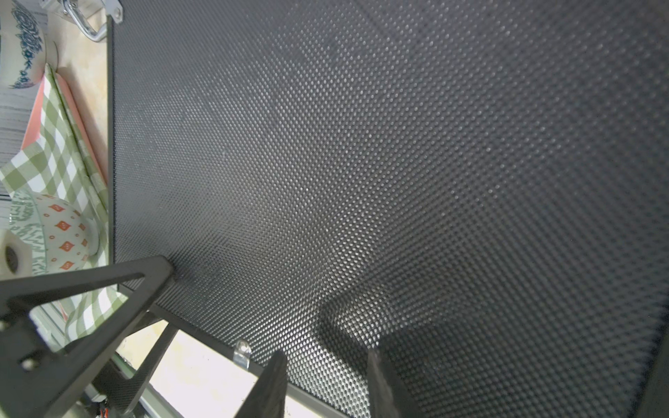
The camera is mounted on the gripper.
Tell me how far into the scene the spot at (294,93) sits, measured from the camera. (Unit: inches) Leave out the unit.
3.9
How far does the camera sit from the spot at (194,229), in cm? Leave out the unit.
13.3
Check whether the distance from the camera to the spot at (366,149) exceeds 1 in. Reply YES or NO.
YES
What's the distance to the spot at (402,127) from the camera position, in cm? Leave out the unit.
8.2
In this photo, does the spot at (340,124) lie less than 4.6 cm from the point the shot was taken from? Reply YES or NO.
NO
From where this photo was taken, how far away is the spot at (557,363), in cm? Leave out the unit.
6.8
